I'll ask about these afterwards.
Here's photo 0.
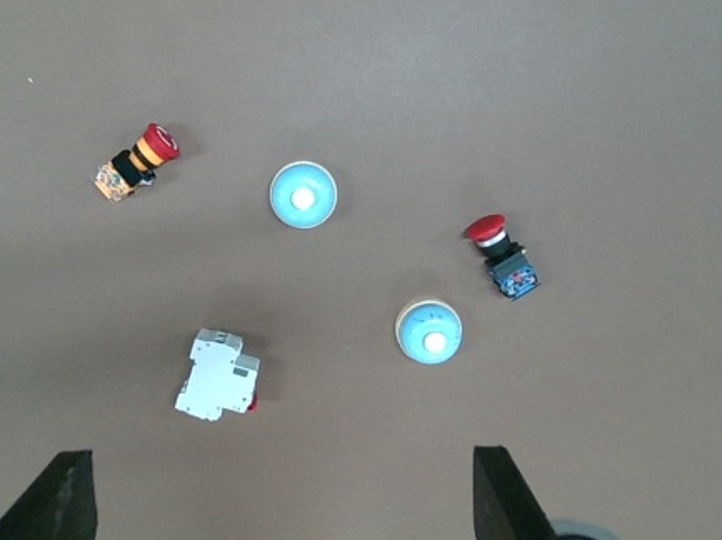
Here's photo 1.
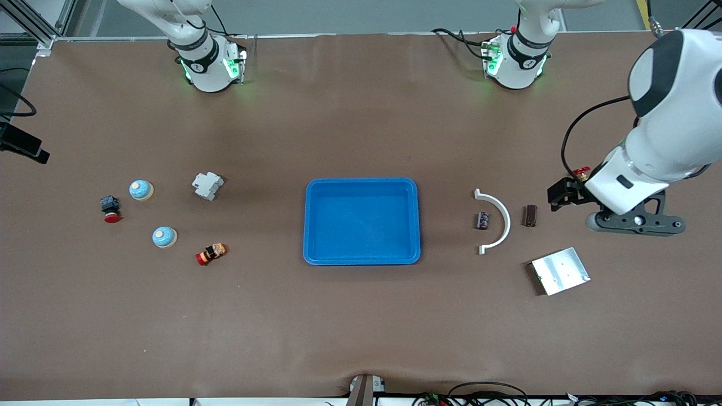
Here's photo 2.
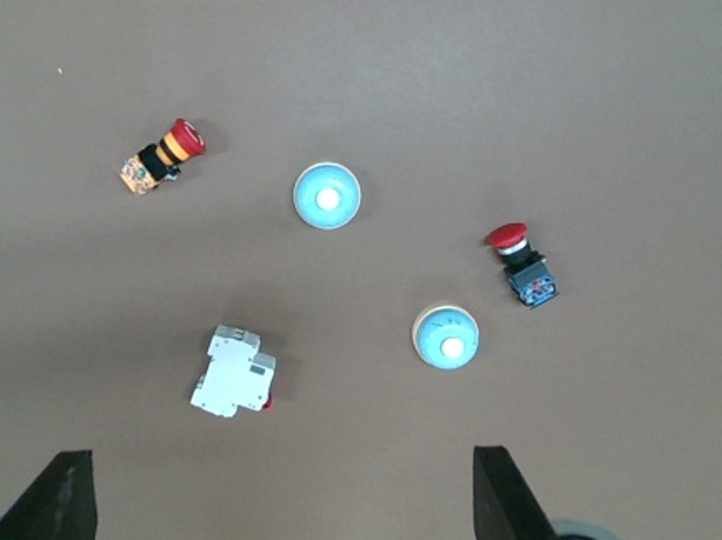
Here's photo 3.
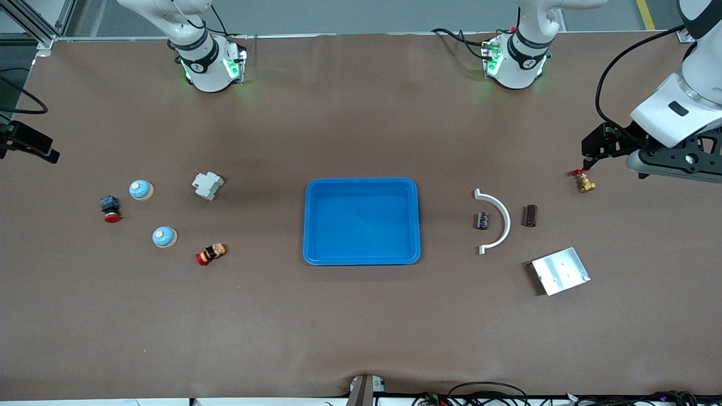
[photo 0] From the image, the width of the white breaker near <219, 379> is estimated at 64 millimetres.
